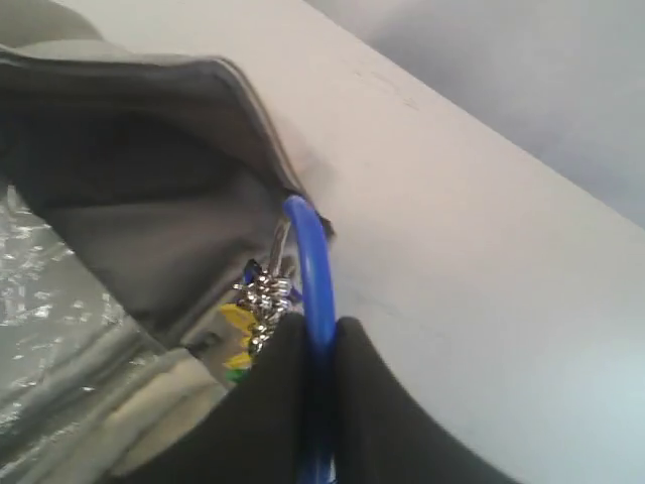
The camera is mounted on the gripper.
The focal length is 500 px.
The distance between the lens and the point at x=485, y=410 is 46.4 centimeters.
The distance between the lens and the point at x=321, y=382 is 10.0 centimeters.
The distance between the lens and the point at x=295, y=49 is 57.5 centimeters.
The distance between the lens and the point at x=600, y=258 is 53.3 centimeters.
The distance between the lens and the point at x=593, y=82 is 51.9 centimeters.
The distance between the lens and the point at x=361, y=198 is 52.2 centimeters.
